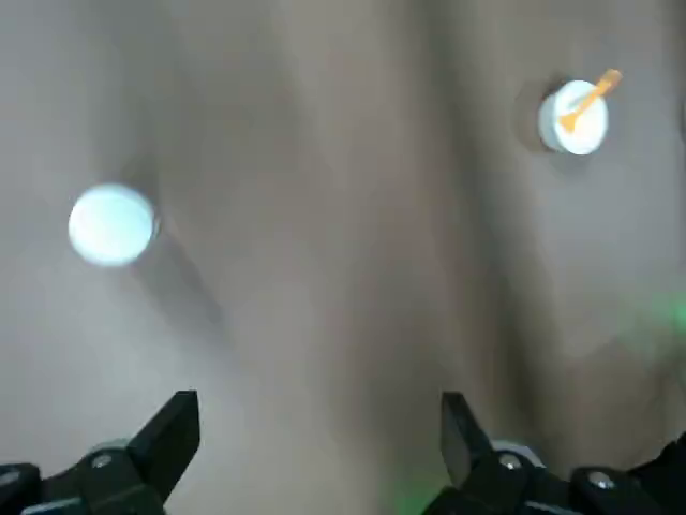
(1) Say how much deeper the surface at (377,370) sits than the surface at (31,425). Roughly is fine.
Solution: 17cm
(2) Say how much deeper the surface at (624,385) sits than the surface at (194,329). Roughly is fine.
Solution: 34cm
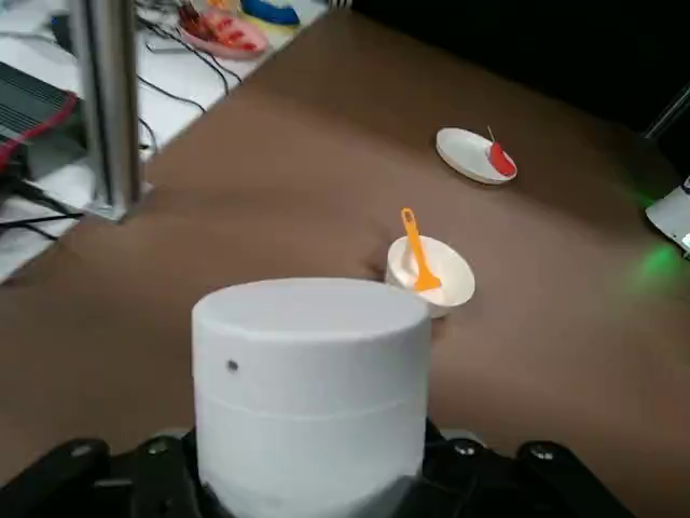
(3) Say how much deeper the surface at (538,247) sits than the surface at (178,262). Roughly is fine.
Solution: 25cm
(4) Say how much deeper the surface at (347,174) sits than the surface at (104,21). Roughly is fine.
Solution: 35cm
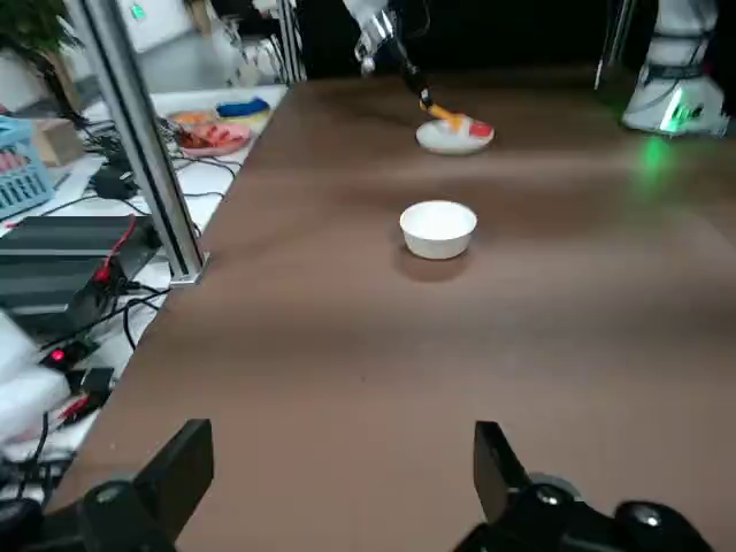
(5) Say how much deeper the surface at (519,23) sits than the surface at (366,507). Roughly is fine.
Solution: 114cm
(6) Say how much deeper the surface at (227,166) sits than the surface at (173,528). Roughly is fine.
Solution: 93cm
